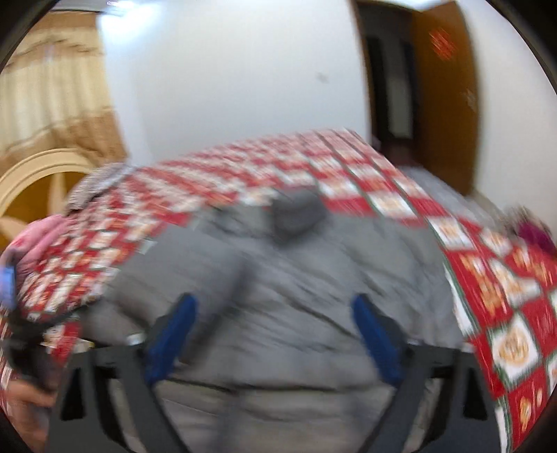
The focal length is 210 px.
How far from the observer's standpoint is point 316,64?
4.764ft

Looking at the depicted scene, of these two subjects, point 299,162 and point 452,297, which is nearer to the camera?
point 452,297

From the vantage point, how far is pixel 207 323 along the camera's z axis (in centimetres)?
18.6

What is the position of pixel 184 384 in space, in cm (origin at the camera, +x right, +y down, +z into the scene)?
(-7.7, 13.0, 14.7)

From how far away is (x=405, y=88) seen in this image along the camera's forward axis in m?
2.434

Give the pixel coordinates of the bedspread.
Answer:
(505,314)

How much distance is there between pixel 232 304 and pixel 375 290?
0.461 feet

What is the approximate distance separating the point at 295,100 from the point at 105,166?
169.7 centimetres

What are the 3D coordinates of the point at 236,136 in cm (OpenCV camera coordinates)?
(-34.2, -97.9, 190.4)

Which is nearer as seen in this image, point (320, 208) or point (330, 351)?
point (330, 351)

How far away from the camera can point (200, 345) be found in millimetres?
172

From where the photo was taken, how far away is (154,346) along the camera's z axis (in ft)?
0.221

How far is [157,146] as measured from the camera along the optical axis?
6.424 feet

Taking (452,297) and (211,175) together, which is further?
(211,175)

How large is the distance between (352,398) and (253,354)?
0.090 meters

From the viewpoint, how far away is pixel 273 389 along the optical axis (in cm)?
13.6

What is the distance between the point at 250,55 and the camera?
1427 millimetres

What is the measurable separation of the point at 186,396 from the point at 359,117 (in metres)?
2.248

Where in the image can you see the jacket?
[285,279]
